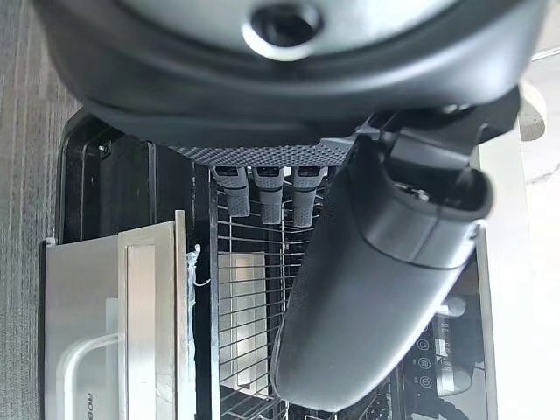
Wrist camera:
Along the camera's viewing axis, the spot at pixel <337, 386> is 74 mm out.
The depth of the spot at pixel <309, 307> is 65 mm.
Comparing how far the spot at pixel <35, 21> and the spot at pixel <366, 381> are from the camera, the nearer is the spot at pixel <366, 381>.
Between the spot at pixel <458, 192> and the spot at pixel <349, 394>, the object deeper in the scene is the spot at pixel <349, 394>.
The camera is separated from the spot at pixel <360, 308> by 60 mm.
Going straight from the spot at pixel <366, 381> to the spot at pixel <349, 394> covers 8 mm.
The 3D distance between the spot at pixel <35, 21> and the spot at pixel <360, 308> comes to 815 mm.
